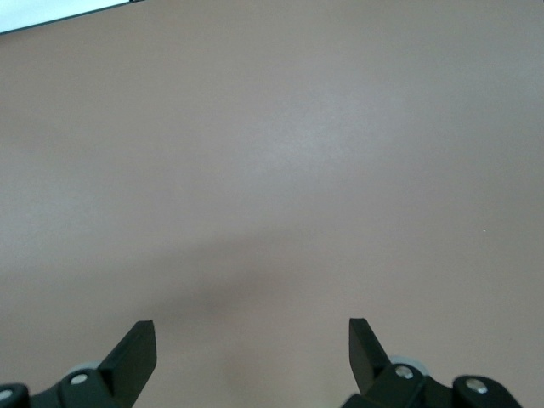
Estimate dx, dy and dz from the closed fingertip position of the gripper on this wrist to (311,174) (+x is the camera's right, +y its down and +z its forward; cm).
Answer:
(8.4, -12.0, 48.4)

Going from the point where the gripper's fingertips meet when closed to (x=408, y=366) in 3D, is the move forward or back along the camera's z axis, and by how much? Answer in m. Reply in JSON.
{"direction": "back", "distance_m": 0.058}

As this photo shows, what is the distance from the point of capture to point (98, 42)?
0.631 meters

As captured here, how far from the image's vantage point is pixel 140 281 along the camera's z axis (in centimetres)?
66.1

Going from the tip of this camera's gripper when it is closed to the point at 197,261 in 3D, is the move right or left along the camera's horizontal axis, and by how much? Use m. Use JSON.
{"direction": "left", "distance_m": 0.142}

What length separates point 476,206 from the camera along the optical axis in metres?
0.649

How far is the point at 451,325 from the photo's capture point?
66.4 centimetres

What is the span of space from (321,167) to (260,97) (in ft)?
0.591

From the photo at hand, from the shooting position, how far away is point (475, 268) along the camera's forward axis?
2.158ft

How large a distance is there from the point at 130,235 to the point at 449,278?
0.646m

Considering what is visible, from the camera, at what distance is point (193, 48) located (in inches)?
24.84

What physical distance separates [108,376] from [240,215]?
21.23 inches

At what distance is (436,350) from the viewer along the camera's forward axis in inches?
26.23

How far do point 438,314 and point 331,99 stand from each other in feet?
1.579

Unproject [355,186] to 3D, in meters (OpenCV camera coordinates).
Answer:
(0.161, -0.037, 0.649)

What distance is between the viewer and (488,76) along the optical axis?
0.633 meters

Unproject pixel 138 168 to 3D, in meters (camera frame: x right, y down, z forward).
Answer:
(-0.266, -0.072, 0.645)

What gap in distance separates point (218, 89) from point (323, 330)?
522 millimetres

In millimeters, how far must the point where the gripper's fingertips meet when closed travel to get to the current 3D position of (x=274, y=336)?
543

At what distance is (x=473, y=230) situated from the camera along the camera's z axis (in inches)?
25.70

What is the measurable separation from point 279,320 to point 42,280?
1.598 ft

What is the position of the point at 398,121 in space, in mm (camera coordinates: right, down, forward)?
(242, -165, 640)
